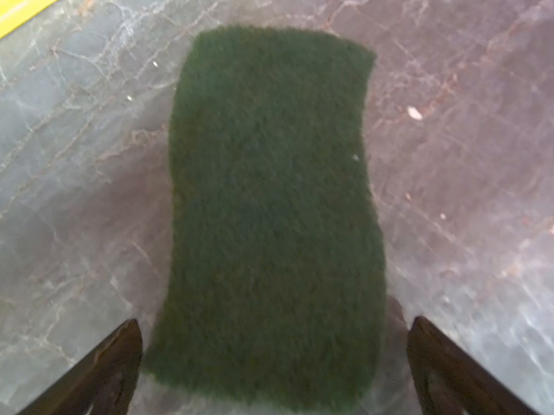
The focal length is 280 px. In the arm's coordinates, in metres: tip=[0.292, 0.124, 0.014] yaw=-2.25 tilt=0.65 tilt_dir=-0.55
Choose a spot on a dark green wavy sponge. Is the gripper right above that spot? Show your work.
Dark green wavy sponge: pixel (269, 330)
Where the gripper would land: (268, 330)
Gap right in the picture ≈ 0.001 m
Gap up in the picture ≈ 0.001 m
Picture right, in the arm's axes = (cos(yaw), sin(yaw)) = (cos(-2.25), sin(-2.25)) = (-0.628, -0.778)
Picture up, in the arm's axes = (-sin(yaw), cos(yaw)) = (0.778, -0.628)
Move = gap right × picture right + gap up × picture up = 0.001 × (-0.628, -0.778) + 0.001 × (0.778, -0.628) = (0.000, -0.001) m
Target = tip + move = (0.292, 0.124) + (0.000, -0.001) = (0.292, 0.123) m
Length of the move = √(0.000² + (-0.001)²) = 0.001 m
Lined up (within 0.02 m)? 0.001 < 0.02, so yes
